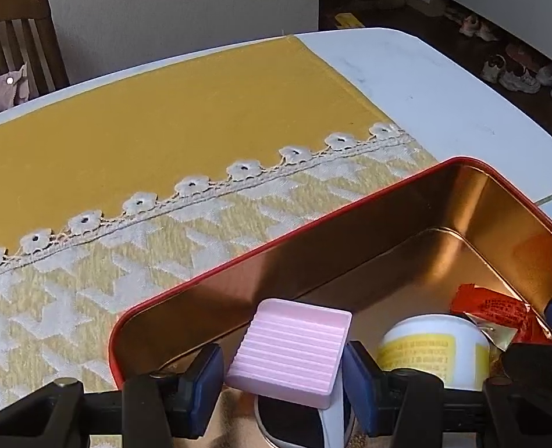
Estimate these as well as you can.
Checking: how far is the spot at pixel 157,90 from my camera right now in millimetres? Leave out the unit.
349
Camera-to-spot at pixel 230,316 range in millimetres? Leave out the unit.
181
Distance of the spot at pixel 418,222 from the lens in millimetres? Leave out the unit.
213
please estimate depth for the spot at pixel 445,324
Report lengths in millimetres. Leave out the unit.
147
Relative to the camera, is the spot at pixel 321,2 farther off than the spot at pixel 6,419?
yes
